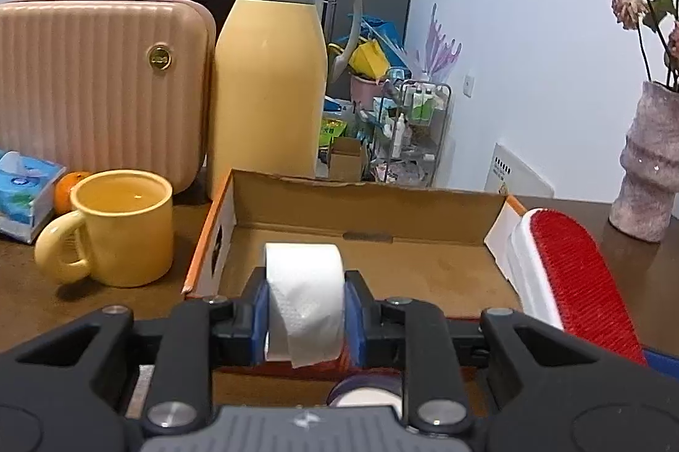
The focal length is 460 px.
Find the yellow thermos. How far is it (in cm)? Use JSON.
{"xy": [271, 70], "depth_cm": 49.7}
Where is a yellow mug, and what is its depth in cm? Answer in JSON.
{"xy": [120, 227], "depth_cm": 36.1}
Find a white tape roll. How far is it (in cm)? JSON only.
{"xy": [305, 298], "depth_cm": 13.4}
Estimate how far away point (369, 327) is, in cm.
10.2
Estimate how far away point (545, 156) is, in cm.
128.2
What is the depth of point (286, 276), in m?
0.137
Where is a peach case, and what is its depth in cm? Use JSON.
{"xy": [89, 89], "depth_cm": 47.7}
